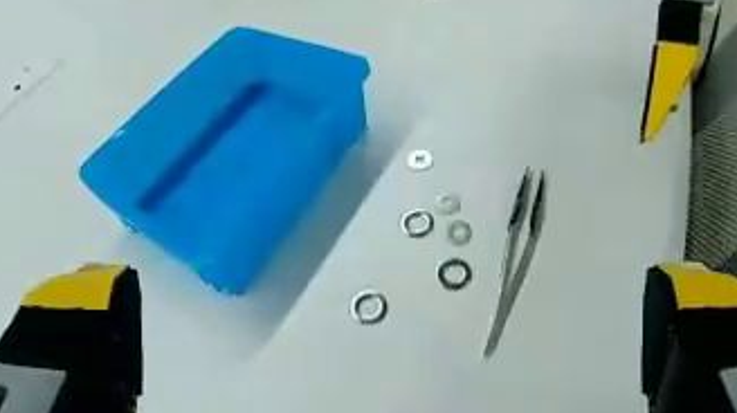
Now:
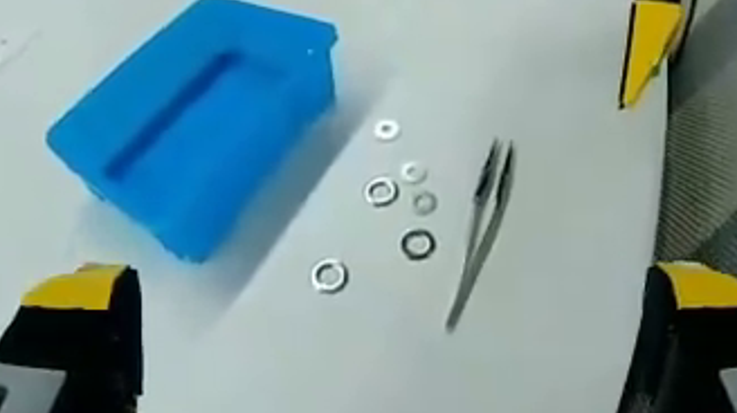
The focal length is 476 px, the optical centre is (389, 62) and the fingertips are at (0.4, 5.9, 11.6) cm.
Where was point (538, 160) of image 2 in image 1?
[568, 189]
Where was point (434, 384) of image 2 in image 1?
[473, 409]
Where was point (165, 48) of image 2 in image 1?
[195, 80]
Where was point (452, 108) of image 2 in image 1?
[483, 138]
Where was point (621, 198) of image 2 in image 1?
[647, 224]
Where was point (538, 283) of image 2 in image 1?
[571, 310]
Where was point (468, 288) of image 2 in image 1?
[504, 315]
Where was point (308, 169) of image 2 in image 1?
[344, 201]
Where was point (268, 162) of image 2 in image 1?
[304, 195]
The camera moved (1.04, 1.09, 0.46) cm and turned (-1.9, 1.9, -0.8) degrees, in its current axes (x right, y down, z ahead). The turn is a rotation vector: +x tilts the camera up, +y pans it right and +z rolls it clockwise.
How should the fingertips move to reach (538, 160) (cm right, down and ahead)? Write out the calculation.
In image 1: (568, 189)
Lens distortion: too large to triangulate
Estimated depth ≈ 28.0 cm
Right of the camera ≈ 9.2 cm
Down from the camera ≈ 6.1 cm
From the fingertips = (right, down, depth) − fingertips = (9.2, 6.1, 28.0) − (0.4, 5.9, 11.6) = (8.8, 0.2, 16.4) cm
Is that point where the fingertips would close? no
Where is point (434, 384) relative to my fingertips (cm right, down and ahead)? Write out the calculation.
In image 1: (473, 409)
Lens distortion: too large to triangulate
Estimated depth ≈ 18.1 cm
Right of the camera ≈ 2.1 cm
Down from the camera ≈ 14.8 cm
From the fingertips = (right, down, depth) − fingertips = (2.1, 14.8, 18.1) − (0.4, 5.9, 11.6) = (1.7, 8.9, 6.5) cm
Is that point where the fingertips would close? no
